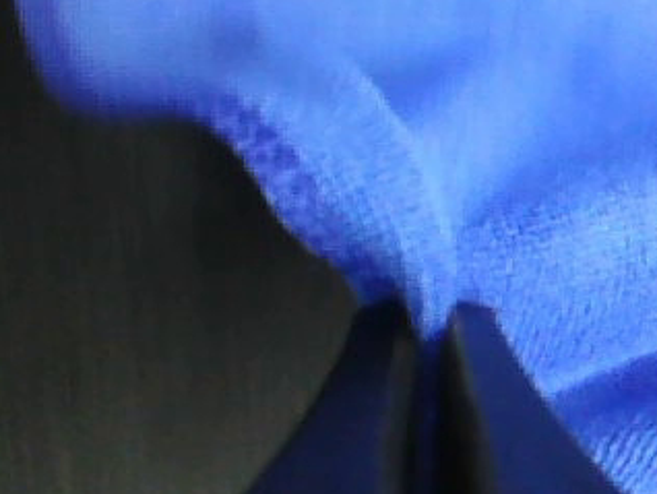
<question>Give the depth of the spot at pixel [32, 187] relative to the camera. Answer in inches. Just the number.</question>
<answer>6.4</answer>
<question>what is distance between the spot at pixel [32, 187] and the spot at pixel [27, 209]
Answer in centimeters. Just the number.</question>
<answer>0.4</answer>
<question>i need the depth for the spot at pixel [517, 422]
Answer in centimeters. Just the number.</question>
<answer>9.1</answer>
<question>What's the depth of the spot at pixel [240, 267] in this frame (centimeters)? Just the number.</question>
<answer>18.1</answer>
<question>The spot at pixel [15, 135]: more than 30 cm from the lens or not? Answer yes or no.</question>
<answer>no</answer>
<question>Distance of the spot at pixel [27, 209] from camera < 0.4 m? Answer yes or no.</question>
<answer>yes</answer>
